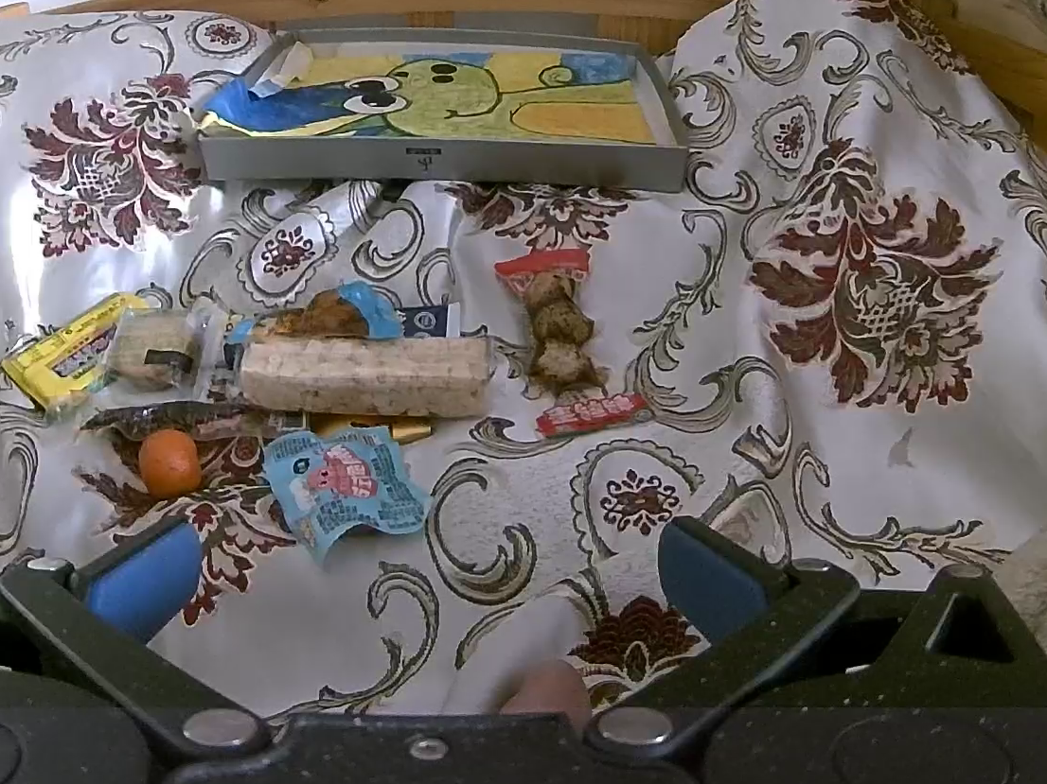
Toward the blue packet @ (350, 479), how far does the long rice cake bar @ (418, 377) need to go in each camera direction: left/right, up/down, forward/back? Report lengths in inches. Use signs: + is right and up and forward. Answer in JSON.
Answer: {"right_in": -1.2, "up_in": -1.7, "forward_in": -1.8}
Is the long rice cake bar @ (418, 377) narrow enough to go between the gripper's fingers at their full opening of 0.8 inches? Answer in JSON.
Answer: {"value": false}
Horizontally, relative to the orange snack @ (166, 459), is the long rice cake bar @ (418, 377) left or right in the picture? Answer in JSON.
Answer: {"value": "right"}
